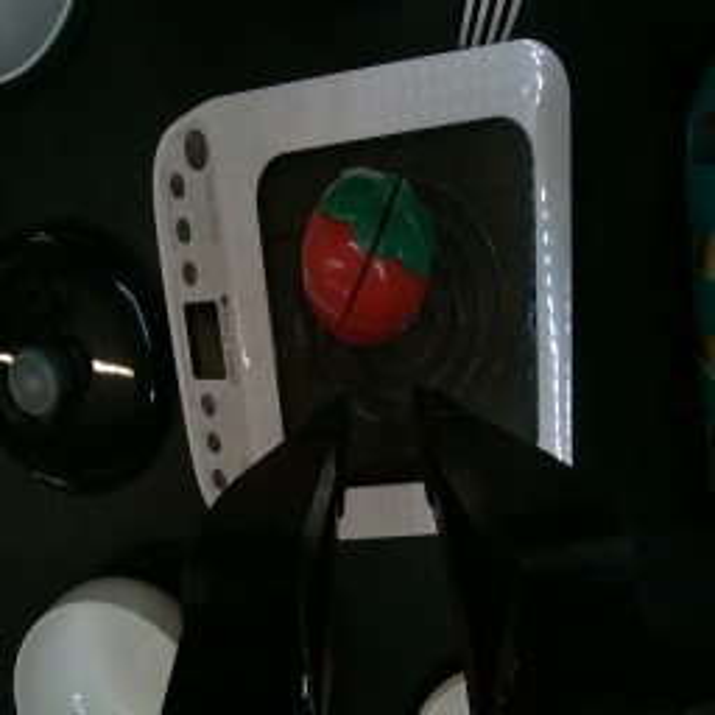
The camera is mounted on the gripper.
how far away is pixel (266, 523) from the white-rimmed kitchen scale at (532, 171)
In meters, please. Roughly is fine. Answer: 0.18 meters
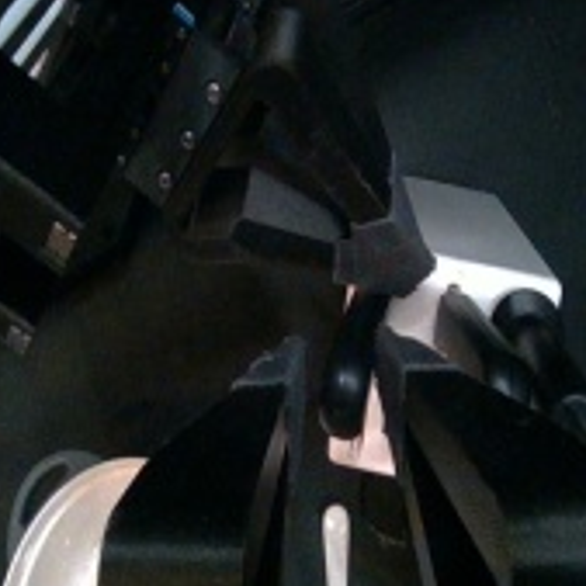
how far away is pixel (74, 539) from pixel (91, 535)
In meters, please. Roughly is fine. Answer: 0.01 meters
